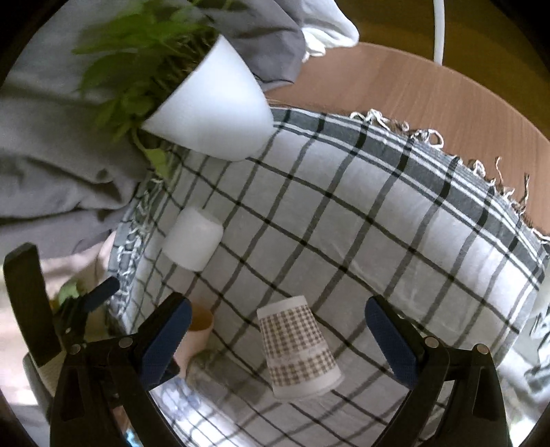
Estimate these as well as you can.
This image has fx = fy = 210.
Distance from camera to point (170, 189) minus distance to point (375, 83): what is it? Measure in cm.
Around 13.2 cm, I think.
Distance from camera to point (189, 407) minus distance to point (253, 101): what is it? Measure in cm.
Around 6.5 cm, I think.
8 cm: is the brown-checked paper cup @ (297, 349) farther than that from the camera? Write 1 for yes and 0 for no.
1
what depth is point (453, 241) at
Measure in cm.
It's about 16.2 cm away.
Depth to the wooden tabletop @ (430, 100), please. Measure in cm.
18.5 cm or so.
